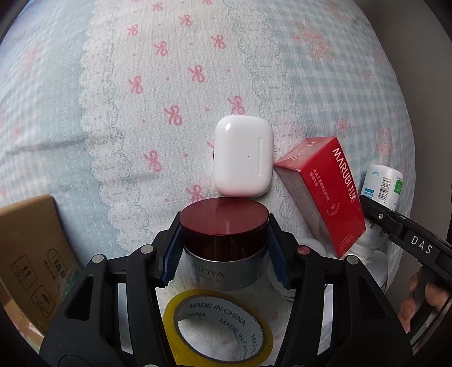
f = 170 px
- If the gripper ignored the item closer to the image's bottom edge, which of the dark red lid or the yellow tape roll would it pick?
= the dark red lid
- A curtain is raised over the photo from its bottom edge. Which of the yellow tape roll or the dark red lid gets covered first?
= the yellow tape roll
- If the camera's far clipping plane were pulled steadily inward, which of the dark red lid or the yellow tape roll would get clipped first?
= the yellow tape roll
